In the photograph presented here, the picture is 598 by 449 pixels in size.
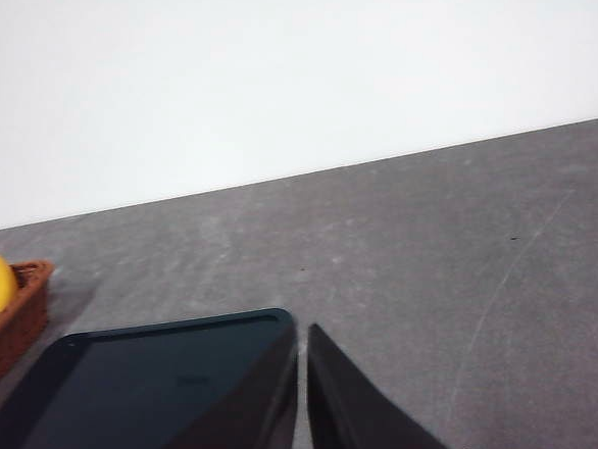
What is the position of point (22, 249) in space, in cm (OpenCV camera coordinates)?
(-45.1, 4.1, 75.7)

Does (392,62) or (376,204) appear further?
(392,62)

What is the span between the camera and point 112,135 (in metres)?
0.762

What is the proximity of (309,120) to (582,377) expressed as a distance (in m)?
0.518

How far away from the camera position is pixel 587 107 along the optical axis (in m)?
0.677

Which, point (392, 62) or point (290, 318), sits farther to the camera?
point (392, 62)

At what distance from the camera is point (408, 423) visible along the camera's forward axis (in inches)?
2.98

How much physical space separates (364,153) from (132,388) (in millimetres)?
491

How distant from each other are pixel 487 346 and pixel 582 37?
50.9 cm

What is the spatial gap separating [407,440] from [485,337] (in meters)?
0.329

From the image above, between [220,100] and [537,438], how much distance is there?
23.84 inches

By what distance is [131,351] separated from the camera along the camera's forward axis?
45.4 cm

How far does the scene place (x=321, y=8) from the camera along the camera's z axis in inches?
25.47

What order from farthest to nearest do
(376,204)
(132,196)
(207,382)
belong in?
(132,196)
(376,204)
(207,382)

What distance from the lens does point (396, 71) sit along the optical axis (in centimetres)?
67.7

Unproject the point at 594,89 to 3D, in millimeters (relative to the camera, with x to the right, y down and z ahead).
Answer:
(424, -194, 664)

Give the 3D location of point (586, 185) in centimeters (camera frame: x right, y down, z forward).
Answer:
(33.0, -4.5, 53.1)

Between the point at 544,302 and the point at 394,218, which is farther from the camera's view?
the point at 394,218

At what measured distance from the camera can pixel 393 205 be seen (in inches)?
23.47

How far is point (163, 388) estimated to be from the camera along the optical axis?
0.397m

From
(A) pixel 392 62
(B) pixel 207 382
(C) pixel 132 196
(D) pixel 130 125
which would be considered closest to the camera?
(B) pixel 207 382

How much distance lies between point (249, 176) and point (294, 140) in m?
0.100

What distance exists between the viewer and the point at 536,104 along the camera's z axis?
68.1 cm
